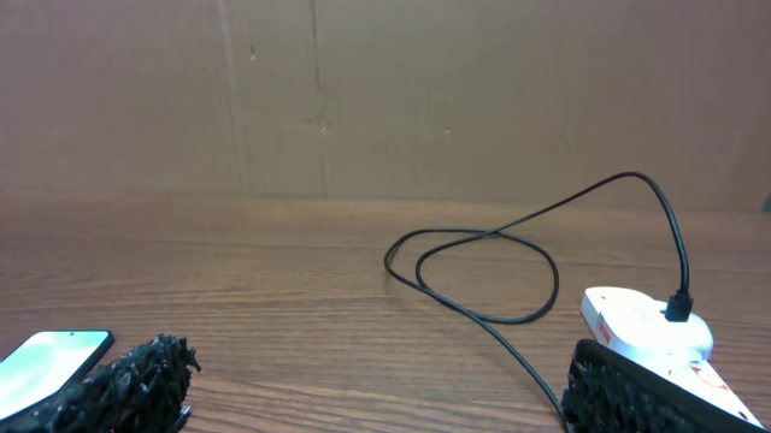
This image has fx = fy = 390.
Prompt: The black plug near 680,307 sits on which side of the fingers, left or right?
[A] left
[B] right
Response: B

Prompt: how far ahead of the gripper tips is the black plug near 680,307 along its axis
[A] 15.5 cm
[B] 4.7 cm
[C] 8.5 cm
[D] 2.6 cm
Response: A

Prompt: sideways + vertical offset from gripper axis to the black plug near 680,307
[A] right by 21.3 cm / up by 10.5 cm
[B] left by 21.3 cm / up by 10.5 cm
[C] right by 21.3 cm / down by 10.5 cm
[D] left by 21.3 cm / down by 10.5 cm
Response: C

